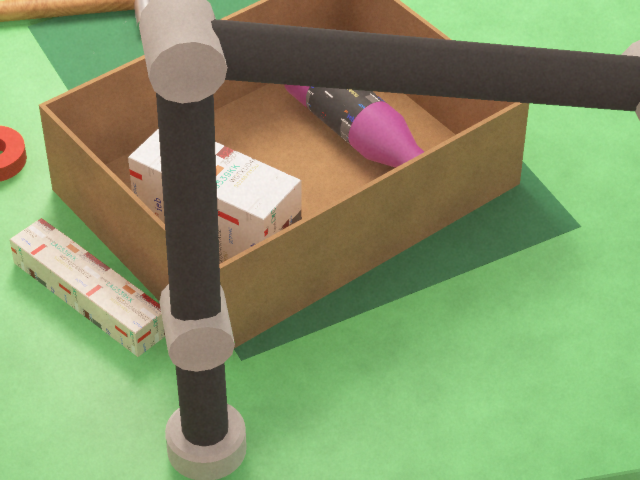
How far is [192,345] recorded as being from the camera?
4.516 feet

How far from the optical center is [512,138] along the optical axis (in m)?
1.72

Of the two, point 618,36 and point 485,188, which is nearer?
point 485,188

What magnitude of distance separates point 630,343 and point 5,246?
0.64m

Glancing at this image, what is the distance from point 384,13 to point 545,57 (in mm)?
603

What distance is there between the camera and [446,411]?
1.56 metres

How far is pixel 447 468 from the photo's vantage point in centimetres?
151.7

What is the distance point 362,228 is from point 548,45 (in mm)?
437

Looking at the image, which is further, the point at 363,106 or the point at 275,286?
the point at 363,106

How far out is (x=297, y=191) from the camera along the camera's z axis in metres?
1.64

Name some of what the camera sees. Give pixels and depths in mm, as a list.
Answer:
- box (89,286): 1626 mm

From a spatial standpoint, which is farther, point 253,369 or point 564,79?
point 253,369

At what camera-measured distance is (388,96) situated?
6.147 feet

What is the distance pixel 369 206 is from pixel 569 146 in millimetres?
308

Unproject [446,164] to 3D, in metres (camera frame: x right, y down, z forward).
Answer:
(0.127, -0.076, 1.665)

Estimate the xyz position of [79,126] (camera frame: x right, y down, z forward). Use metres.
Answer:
(-0.251, -0.119, 1.735)

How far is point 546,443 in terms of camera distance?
1536 millimetres

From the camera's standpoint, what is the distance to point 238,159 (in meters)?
1.65
